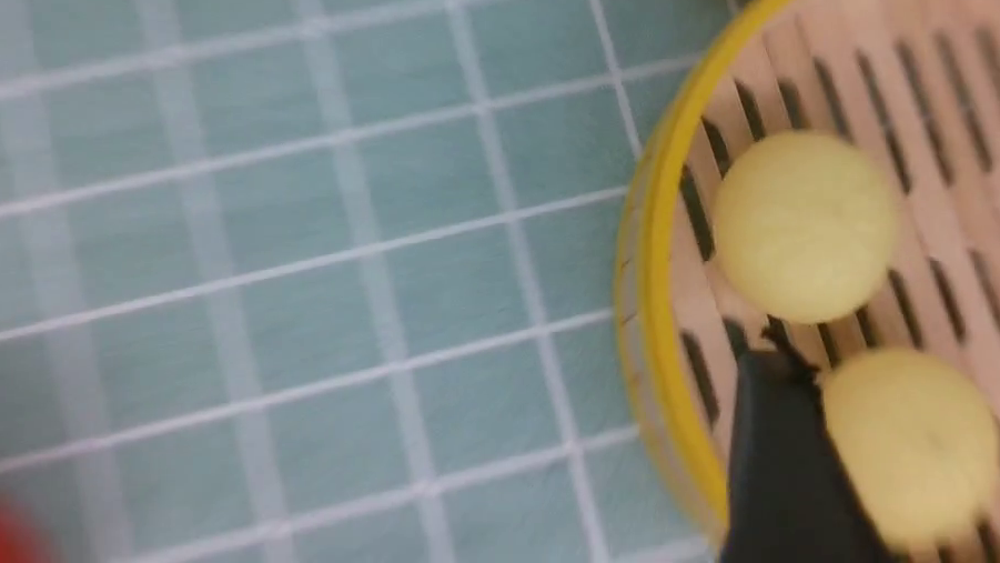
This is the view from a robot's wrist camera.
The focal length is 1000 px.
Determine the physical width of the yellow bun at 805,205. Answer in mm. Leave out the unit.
53
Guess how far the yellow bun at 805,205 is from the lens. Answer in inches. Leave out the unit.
10.7
